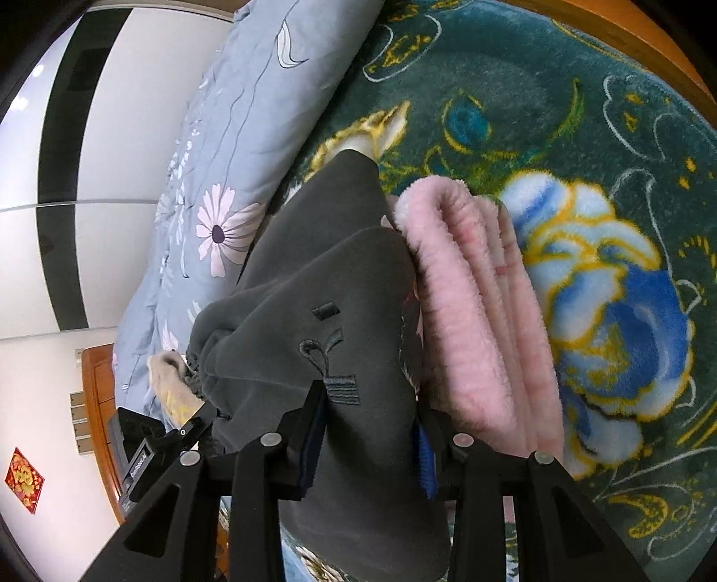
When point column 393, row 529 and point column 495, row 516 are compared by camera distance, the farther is point column 393, row 529.
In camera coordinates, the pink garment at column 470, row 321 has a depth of 8.9 centimetres.
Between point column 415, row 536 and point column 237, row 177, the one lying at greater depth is point column 237, row 177.
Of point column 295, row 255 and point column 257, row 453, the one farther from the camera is point column 295, row 255.
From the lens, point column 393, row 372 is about 9.7 centimetres away.
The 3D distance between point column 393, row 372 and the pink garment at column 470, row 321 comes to 3.3 centimetres.
